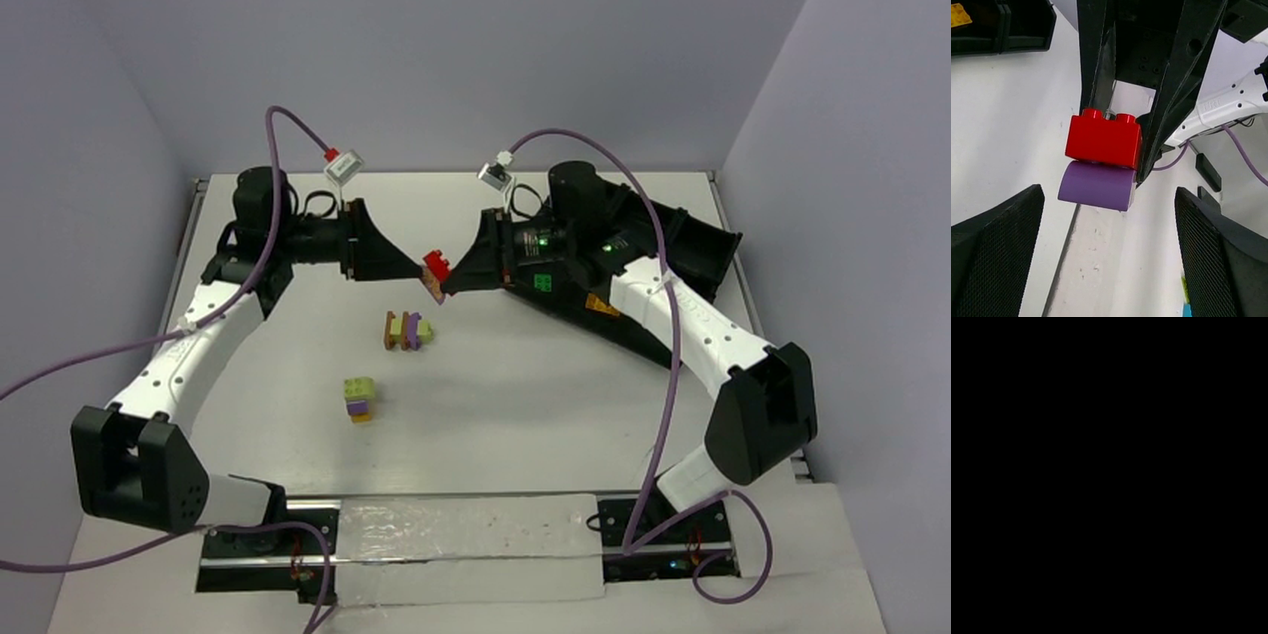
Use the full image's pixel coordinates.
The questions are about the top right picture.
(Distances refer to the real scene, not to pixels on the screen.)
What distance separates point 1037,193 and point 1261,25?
0.835ft

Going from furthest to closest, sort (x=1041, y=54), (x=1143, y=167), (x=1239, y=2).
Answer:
(x=1041, y=54), (x=1239, y=2), (x=1143, y=167)

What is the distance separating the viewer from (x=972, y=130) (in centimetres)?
45.7

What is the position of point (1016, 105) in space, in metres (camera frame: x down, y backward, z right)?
(-0.090, -0.534, -0.158)

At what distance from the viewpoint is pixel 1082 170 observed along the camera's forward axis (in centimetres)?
14.4

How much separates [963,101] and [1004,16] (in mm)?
141

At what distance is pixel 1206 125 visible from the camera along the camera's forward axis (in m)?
0.54

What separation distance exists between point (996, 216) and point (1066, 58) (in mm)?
629

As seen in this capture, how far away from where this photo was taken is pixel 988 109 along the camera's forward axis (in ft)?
1.60

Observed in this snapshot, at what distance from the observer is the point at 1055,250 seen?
1.651ft

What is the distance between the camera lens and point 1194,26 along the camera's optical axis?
0.513 feet

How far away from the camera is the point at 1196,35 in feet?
0.52

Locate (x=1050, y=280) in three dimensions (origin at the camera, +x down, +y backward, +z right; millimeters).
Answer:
(185, -479, -89)

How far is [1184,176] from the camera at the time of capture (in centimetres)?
96.1

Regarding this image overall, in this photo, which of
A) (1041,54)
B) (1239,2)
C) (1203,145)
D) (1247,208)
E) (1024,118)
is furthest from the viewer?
(1247,208)

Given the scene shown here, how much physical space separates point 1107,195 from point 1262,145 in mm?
1126

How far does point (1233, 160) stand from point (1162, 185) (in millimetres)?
456

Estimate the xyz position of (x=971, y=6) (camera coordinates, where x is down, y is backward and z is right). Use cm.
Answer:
(-23.5, -48.3, -21.3)

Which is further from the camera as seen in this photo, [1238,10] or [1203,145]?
[1203,145]

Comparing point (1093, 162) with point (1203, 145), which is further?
point (1203, 145)

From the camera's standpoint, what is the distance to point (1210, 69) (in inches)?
31.77

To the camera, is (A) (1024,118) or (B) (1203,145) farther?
(B) (1203,145)

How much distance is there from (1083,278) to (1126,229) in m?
0.17
